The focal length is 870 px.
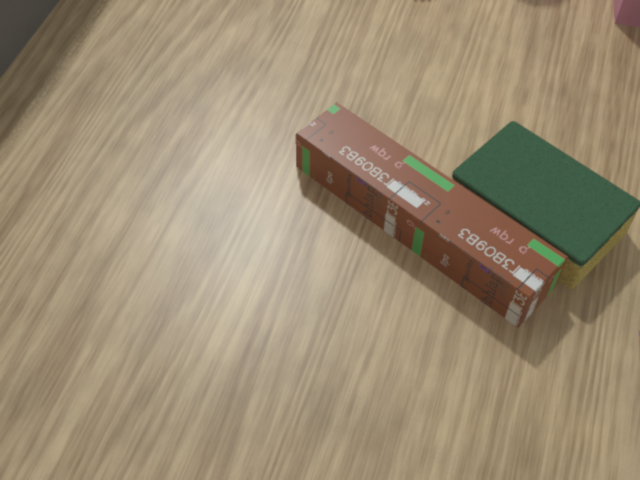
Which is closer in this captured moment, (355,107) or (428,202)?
(428,202)

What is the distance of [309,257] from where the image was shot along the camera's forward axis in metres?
0.596

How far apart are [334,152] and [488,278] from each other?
13.8cm

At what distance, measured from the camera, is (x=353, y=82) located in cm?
69.6

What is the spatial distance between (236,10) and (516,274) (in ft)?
1.161

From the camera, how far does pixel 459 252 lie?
0.558 metres

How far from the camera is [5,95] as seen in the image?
26.89 inches

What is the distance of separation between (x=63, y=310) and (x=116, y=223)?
0.247 ft

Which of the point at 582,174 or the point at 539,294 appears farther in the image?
the point at 582,174

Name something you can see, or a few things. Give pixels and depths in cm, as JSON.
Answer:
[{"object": "sponge", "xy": [550, 197], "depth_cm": 58.5}]

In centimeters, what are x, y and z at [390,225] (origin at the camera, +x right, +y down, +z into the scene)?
(4.8, -1.0, 59.8)

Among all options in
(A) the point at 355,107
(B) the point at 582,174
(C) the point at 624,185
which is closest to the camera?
(B) the point at 582,174

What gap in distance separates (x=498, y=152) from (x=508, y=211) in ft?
0.169

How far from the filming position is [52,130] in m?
0.662

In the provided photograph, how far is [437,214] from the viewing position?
0.572m

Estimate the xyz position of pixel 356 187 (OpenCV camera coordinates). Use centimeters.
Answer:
(2.5, -3.6, 59.9)

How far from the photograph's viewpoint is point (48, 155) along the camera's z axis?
0.647 metres

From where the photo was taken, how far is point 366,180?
588mm
